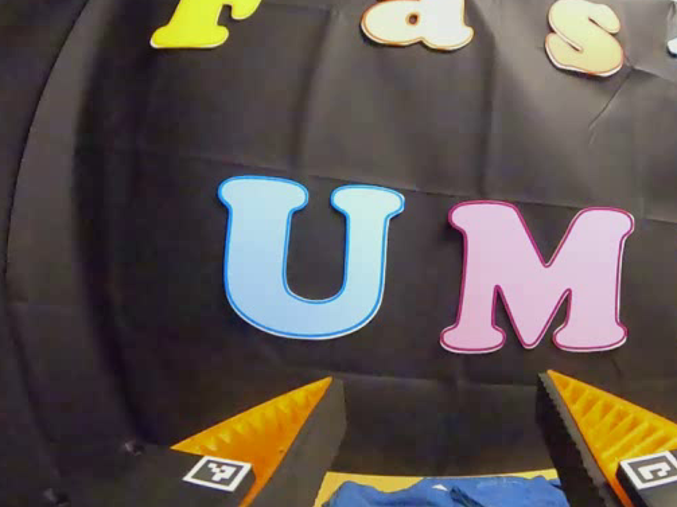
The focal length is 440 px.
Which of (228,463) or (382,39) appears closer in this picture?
(228,463)

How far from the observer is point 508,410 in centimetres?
73.0

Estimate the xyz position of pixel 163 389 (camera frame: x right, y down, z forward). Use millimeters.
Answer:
(-365, 317, 787)

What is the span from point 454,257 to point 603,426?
677 mm

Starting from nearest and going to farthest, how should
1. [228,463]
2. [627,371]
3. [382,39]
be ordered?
[228,463] → [627,371] → [382,39]

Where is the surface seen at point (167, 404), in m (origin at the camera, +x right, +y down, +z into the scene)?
(-0.363, 0.354, 0.788)

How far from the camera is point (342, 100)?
78.0 cm

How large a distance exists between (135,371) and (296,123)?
0.655 metres

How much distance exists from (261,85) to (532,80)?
56.7cm

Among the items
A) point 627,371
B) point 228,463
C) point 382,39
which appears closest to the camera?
point 228,463

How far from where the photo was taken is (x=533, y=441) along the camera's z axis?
2.370ft

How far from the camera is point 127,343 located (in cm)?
78.9

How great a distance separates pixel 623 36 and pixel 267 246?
1.019 m

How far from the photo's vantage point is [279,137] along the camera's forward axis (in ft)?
2.547

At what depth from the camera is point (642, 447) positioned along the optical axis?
76 millimetres

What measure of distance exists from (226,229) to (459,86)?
552 mm

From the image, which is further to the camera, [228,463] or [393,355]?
[393,355]

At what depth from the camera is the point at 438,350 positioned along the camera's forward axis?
2.448ft

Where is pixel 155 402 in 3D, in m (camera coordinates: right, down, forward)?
(-0.392, 0.356, 0.791)

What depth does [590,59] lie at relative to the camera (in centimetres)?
76.3

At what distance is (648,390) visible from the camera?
2.230 feet

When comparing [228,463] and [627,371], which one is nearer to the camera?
[228,463]

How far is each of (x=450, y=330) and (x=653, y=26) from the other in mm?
1061
